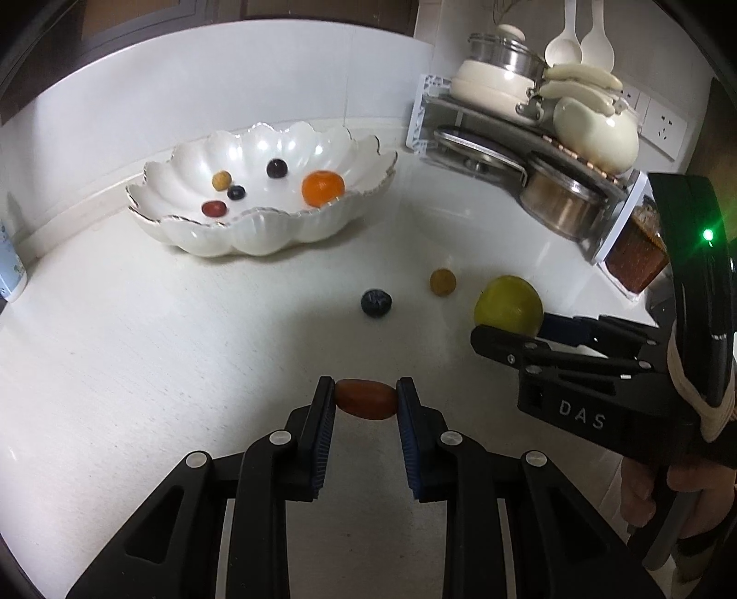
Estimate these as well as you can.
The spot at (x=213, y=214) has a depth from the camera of 25.3 cm.
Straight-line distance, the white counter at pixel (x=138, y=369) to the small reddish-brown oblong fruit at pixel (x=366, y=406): 16.5 cm.
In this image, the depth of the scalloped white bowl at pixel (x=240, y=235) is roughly 17.4 cm.
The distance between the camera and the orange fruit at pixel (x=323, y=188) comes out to 26.8 cm.
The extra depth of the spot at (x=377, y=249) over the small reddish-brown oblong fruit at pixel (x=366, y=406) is 15.0 cm.
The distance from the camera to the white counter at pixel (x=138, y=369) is 15.0 cm.
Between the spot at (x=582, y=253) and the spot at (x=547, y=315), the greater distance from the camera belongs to the spot at (x=582, y=253).
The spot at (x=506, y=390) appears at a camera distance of 17.8 cm.
